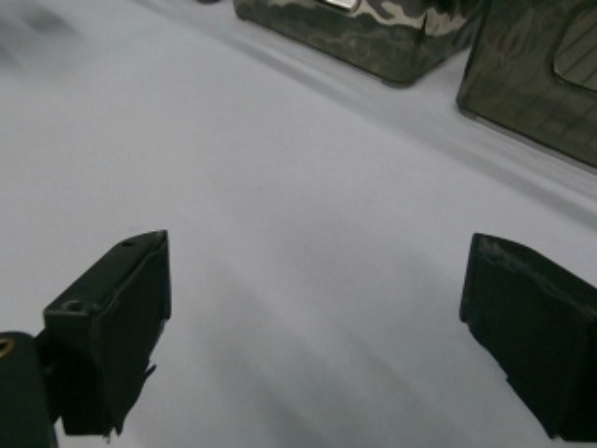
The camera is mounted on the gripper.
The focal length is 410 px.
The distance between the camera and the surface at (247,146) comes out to 195 millimeters.
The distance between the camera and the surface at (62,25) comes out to 297 millimeters.
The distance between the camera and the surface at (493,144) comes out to 188 millimeters.
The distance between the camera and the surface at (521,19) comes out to 163 millimeters.
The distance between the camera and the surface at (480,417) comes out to 116 millimeters.
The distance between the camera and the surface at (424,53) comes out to 214 millimeters.
